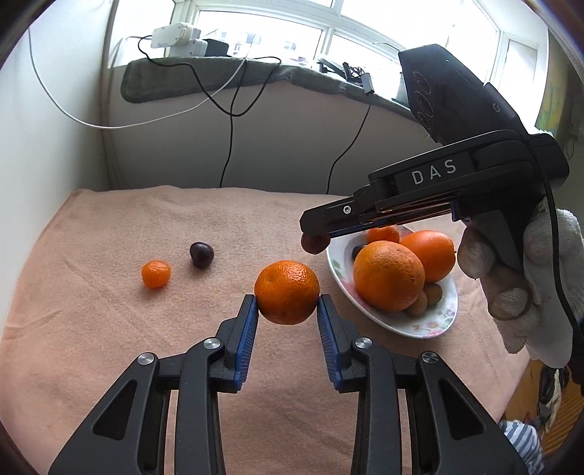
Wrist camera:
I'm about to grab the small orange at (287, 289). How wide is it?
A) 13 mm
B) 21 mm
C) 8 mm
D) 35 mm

D

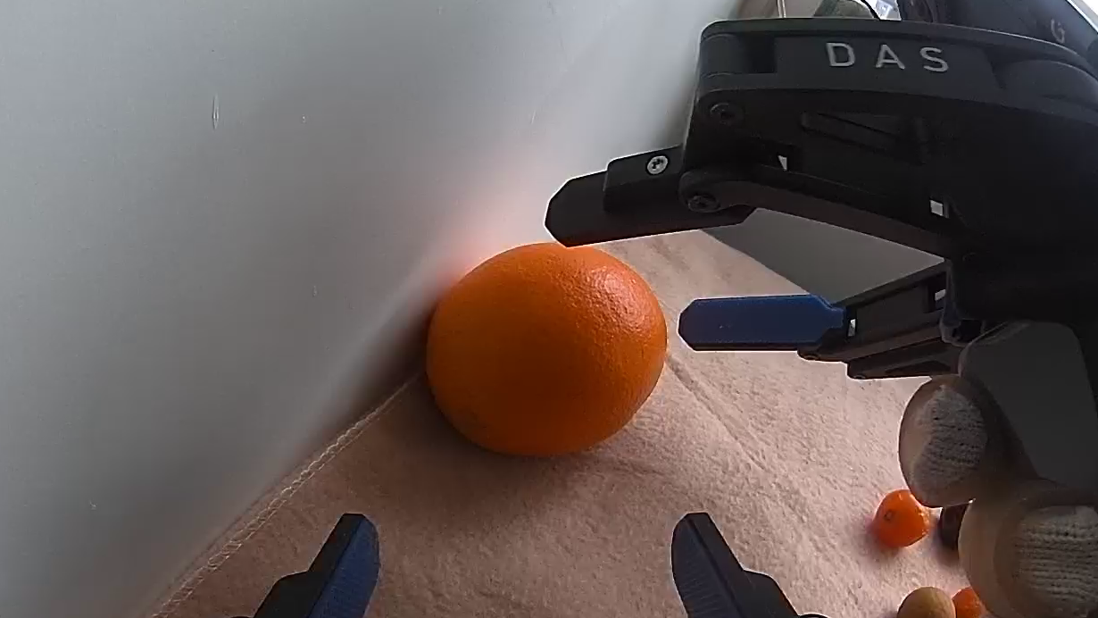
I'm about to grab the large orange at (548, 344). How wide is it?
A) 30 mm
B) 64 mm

B

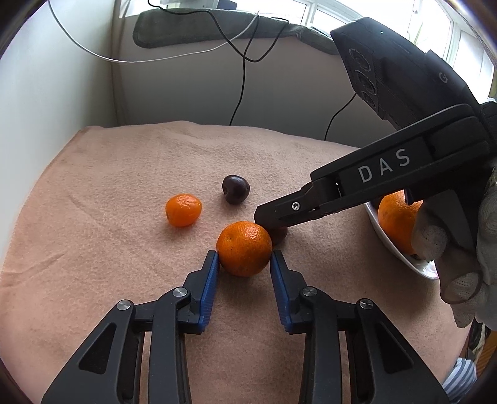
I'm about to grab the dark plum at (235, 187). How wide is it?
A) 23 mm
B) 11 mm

A

